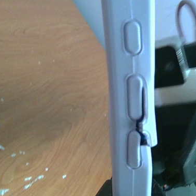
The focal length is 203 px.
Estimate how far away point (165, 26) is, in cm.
61.2
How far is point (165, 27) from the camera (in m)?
0.614
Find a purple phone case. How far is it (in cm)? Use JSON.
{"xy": [129, 122], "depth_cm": 5.7}
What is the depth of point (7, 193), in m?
0.231
